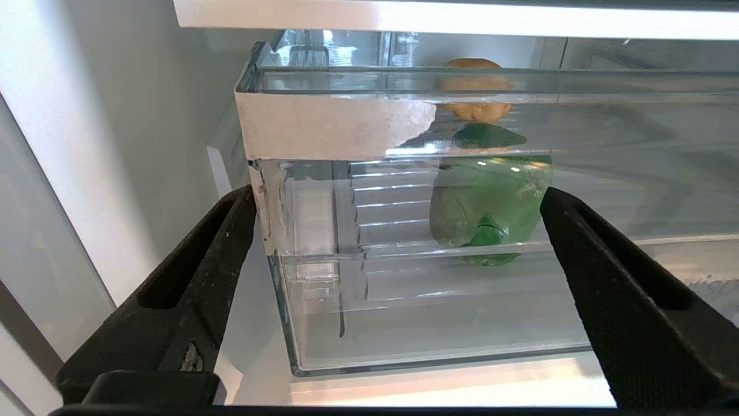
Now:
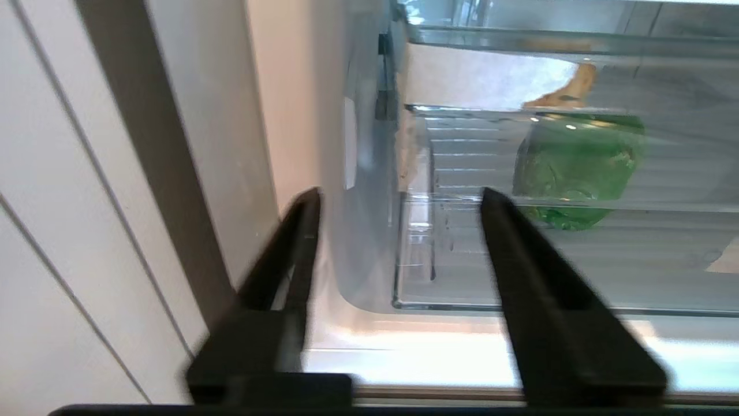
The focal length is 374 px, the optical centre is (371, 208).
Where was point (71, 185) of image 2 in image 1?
out of view
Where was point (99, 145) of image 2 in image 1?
out of view
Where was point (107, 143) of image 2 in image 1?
out of view
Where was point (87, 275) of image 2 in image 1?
out of view
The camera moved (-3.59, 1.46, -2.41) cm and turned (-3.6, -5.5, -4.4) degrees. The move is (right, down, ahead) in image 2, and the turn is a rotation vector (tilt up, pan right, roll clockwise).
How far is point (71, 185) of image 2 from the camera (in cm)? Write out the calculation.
Match in image 1: out of view, so can't triangulate
Depth ≈ 15.7 cm
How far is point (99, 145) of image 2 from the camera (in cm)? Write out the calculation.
Match in image 1: out of view, so can't triangulate
Depth ≈ 15.1 cm
